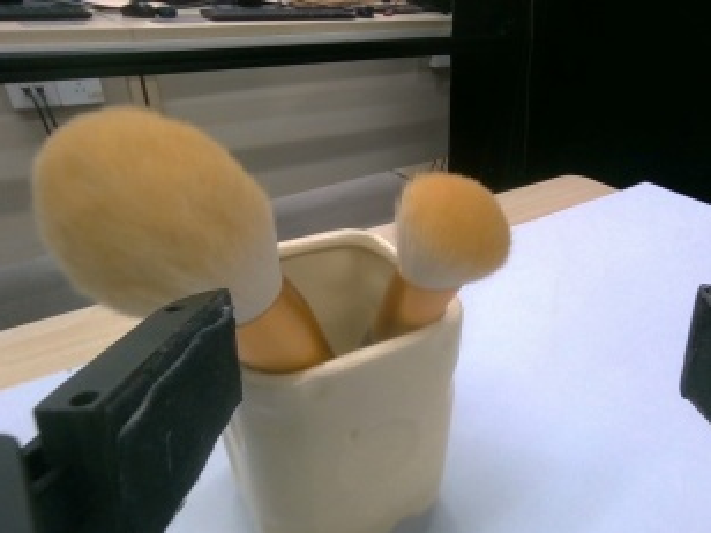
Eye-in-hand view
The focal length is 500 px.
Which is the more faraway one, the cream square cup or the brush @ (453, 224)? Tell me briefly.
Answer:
The cream square cup is the more distant one.
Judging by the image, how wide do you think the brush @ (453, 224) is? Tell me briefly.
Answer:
Probably around 26 mm.
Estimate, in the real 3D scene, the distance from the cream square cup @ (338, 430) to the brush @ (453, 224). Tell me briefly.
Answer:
About 79 mm, straight-line.
